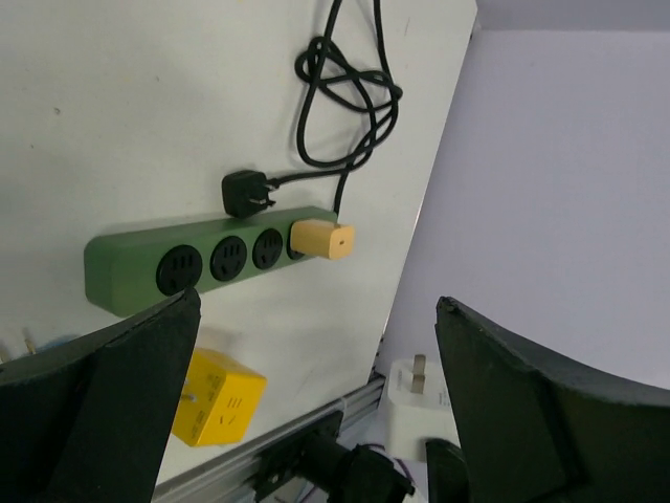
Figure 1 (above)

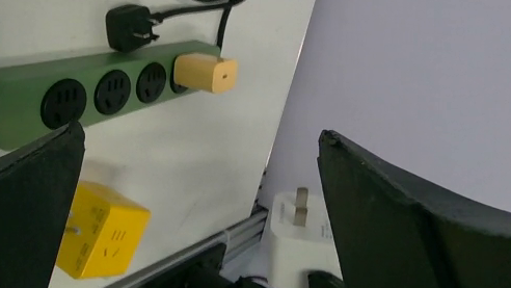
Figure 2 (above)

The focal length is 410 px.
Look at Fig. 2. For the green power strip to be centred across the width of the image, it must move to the right.
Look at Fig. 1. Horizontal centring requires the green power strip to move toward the right.
